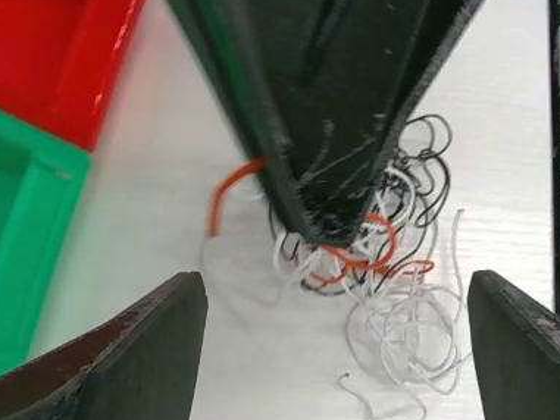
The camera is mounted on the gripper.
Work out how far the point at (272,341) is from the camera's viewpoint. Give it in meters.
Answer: The range from the camera to the point at (272,341) is 0.335 m.
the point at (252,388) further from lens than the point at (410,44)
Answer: yes
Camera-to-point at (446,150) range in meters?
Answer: The depth of the point at (446,150) is 0.360 m.
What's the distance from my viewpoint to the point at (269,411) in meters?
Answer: The point at (269,411) appears at a camera distance of 0.325 m.
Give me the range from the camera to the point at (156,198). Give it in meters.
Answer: In this image, the depth of the point at (156,198) is roughly 0.360 m.
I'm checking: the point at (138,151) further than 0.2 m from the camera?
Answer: yes
